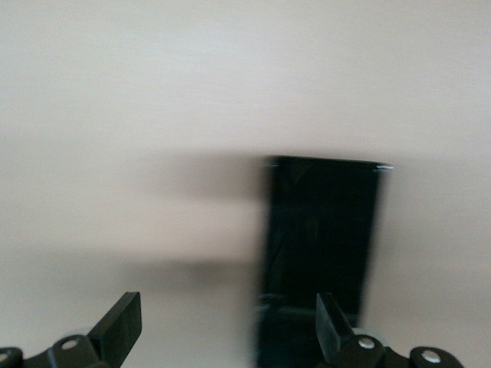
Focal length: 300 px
Tell me how to nudge the arm so it's aiming right at the slim phone at 323,238. Answer: right: 57 millimeters, up: 28 millimeters
How deep is the slim phone at 323,238 relative to the fingertips, in the gripper's pointing direction? Answer: 22 millimeters
